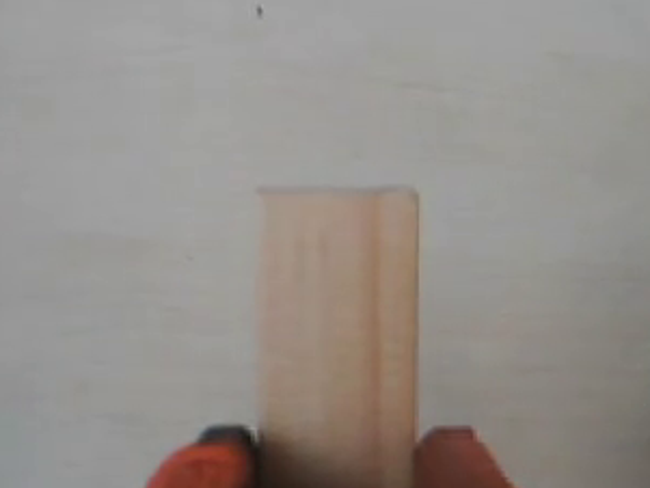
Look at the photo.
Query: the depth at the surface at 93,419?
A: 55.6 cm
B: 11.8 cm
C: 25.6 cm
Result: C
Query: Tell me the distance from the viewpoint to the surface at 186,74.
A: 59.5 cm
B: 27.3 cm
C: 12.5 cm
D: 129.5 cm
Result: B
Query: Work out how far the surface at 422,221 is from the surface at 296,225.
A: 35.8 cm
B: 17.5 cm
C: 73.2 cm
Result: B
